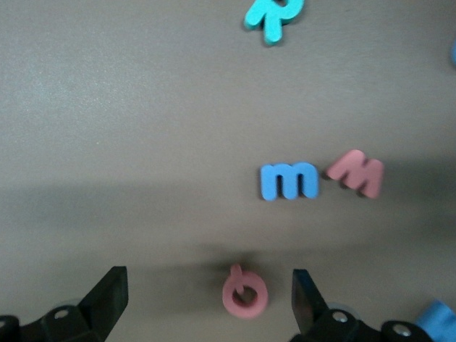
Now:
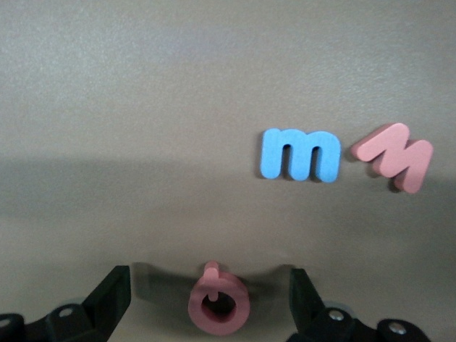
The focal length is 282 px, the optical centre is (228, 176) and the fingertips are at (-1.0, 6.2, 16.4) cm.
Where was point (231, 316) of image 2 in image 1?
[255, 302]
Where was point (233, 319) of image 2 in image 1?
[257, 304]
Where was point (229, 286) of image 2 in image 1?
[250, 280]
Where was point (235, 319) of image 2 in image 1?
[258, 304]
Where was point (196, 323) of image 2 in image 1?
[228, 310]
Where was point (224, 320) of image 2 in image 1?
[250, 306]
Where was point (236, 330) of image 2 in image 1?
[259, 311]
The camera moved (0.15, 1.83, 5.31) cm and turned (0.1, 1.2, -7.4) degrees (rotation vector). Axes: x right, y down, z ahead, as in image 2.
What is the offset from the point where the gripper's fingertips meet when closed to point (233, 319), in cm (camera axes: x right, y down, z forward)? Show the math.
Match in image 1: (257, 304)
Lens distortion: small
Without the rotation = (257, 304) rotated by (-0.1, -1.2, 7.4) degrees = (234, 307)
Shift in y = 307 - 319 = -12 px
Pixels from centre = 307 - 176 = 131 px
Depth = (focal length * move down - pixels from centre * move ahead) / shift = (282 * 1.83 - 131 * 5.31) / (-12) = (516.06 - 695.61) / (-12) = -179.55 / (-12) = 15.0 cm
Right of the camera = (x - centre x) * depth / focal length = (233 - 228) * 15.0 / 282 = 0.3 cm
Down from the camera = (y - centre y) * depth / focal length = (319 - 176) * 15.0 / 282 = 7.6 cm
Offset = (right, down, depth) - fingertips = (0.3, 7.6, 15.0) - (-1.0, 6.2, 16.4) = (1.3, 1.4, -1.4) cm
Would closing now pinch that exact spot? maybe
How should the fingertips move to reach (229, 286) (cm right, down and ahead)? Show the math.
Match in image 1: (250, 280)
Lens distortion: small
Without the rotation = (250, 280) rotated by (-0.1, -1.2, 7.4) degrees = (230, 282)
Shift in y = 282 - 286 = -4 px, too small to triangulate
Depth ~ 14.1 cm
Right of the camera = (x - centre x) * depth / focal length = (229 - 228) * 14.1 / 282 = 0.0 cm
Down from the camera = (y - centre y) * depth / focal length = (286 - 176) * 14.1 / 282 = 5.5 cm
Offset = (right, down, depth) - fingertips = (0.0, 5.5, 14.1) - (-1.0, 6.2, 16.4) = (1.0, -0.7, -2.3) cm
Would closing now pinch that exact spot? yes
